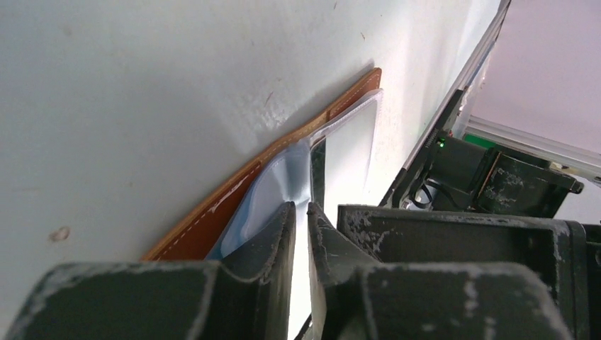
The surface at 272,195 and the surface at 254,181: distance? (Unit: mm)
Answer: 14 millimeters
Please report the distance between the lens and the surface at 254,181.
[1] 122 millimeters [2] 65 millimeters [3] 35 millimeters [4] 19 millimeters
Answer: 1
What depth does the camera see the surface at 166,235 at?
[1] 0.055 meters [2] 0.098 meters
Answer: 2
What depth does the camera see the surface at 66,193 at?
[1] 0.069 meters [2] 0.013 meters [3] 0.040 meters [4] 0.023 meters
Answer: 1
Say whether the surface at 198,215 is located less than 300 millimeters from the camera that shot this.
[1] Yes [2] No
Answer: 1
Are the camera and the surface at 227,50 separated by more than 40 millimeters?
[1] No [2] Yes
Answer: 2
